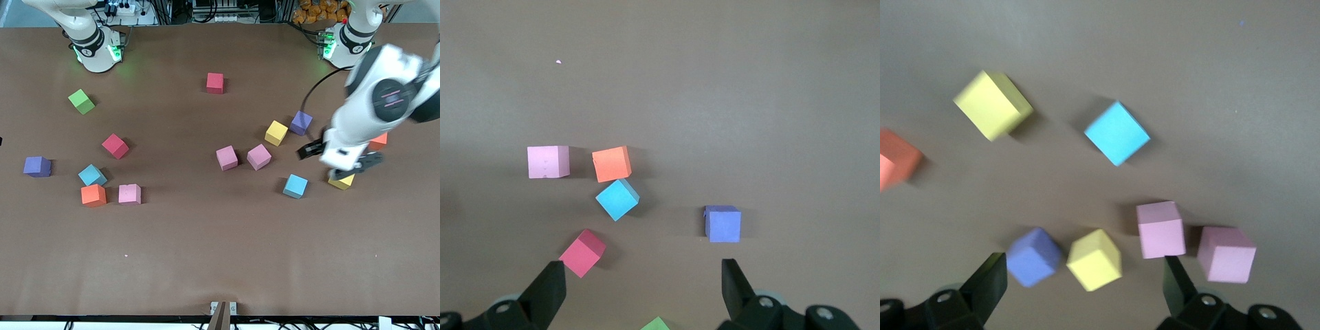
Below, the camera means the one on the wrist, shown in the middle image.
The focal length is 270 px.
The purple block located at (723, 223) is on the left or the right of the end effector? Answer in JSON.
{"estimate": "right"}

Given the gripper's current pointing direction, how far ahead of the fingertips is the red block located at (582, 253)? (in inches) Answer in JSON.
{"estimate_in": 13.7}

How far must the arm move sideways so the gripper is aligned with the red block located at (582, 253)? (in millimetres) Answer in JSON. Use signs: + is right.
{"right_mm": -142}

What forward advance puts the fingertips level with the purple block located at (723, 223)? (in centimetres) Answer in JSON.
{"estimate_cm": 34.0}

